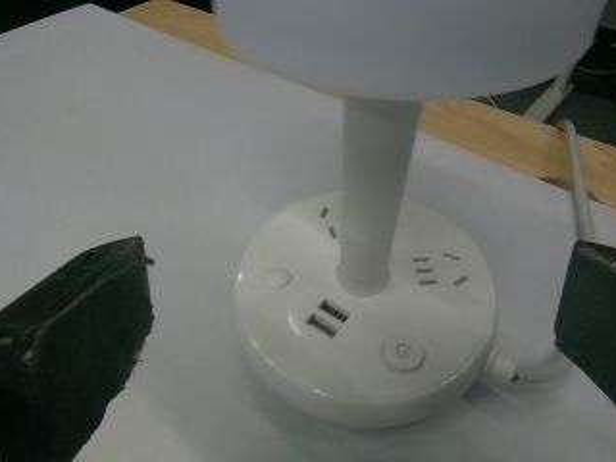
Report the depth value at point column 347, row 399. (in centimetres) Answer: 15.2 centimetres
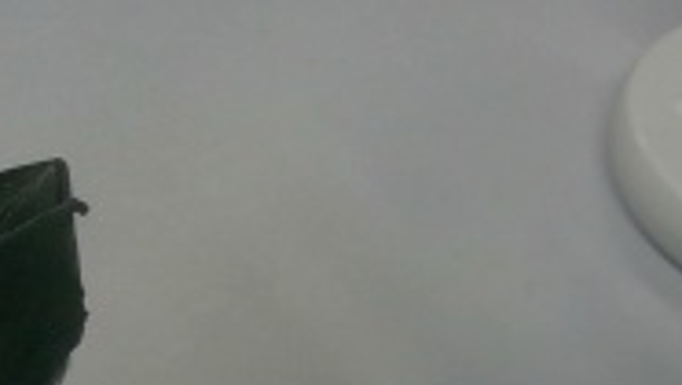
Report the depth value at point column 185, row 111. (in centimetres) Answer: 29.2 centimetres
